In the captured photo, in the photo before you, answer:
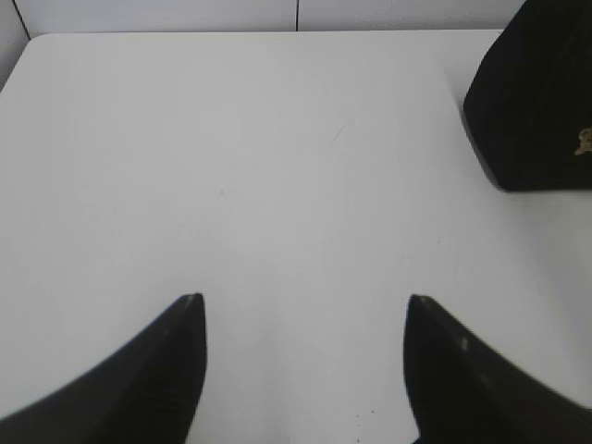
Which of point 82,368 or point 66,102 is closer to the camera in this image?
point 82,368

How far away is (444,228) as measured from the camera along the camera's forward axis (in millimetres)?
415

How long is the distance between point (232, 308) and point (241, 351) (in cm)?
3.5

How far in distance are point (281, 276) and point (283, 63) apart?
0.32 meters

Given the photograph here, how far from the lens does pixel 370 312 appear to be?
35.3 centimetres

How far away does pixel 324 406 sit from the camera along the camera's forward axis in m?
0.30

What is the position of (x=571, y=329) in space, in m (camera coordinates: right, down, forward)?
(0.210, 0.093, 0.353)

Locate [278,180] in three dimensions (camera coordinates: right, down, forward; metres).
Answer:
(-0.020, -0.028, 0.442)

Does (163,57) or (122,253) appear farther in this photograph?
(163,57)

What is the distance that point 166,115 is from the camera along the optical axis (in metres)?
0.50

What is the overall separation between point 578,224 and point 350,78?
0.30 meters

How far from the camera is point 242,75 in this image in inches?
22.03

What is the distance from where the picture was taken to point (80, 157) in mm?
450

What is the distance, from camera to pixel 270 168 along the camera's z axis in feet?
1.49

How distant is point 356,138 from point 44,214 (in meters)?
0.31

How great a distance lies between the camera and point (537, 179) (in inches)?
17.22

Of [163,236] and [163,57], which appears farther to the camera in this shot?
[163,57]

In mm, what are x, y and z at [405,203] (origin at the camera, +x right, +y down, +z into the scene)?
(102, -6, 433)

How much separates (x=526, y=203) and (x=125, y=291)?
37.3cm

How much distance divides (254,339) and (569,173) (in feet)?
1.08

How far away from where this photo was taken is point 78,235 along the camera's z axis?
1.271 ft
